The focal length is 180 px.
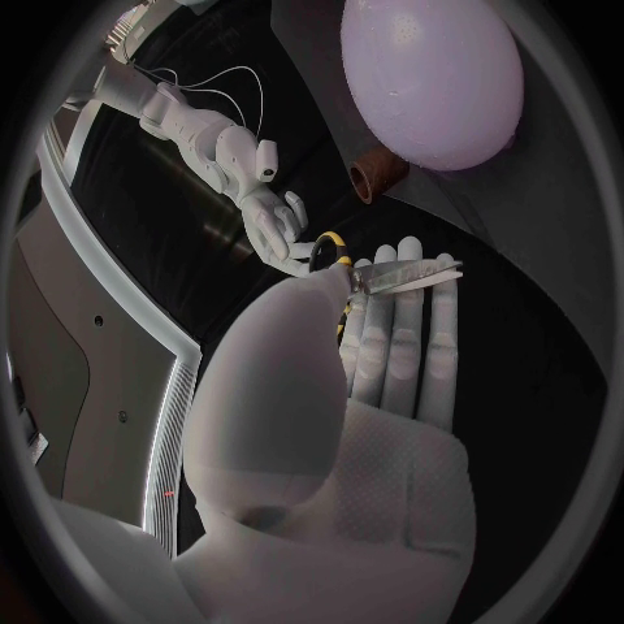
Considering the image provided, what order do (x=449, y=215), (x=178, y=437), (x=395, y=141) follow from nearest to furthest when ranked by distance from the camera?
1. (x=395, y=141)
2. (x=449, y=215)
3. (x=178, y=437)

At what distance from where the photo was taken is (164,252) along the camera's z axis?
101.3 cm

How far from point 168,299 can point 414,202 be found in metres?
1.750

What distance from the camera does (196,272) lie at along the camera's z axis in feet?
3.753

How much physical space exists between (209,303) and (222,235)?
1.650 ft

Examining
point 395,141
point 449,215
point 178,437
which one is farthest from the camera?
point 178,437

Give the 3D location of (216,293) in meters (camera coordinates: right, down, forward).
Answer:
(-0.760, -0.120, 1.263)

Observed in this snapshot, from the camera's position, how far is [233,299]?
1314 mm

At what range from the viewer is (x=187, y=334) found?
143.6cm

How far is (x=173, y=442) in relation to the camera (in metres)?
0.924

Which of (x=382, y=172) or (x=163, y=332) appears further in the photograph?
(x=163, y=332)

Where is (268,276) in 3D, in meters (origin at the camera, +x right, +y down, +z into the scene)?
(-0.316, -0.204, 1.214)

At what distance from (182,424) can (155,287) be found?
939 mm

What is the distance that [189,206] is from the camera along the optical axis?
88.9 cm

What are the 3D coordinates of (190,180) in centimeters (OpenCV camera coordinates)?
(-75.0, -64.7, 80.9)

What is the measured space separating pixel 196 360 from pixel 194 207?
3.607 ft

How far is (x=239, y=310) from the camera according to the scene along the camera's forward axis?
1.285 meters

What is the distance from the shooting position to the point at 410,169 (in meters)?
0.302

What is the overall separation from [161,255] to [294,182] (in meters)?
1.072

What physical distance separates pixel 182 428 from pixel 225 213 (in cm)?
130.8

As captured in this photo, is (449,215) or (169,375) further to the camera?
(169,375)

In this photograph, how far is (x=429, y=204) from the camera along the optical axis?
0.302 metres

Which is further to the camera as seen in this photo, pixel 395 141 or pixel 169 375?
pixel 169 375
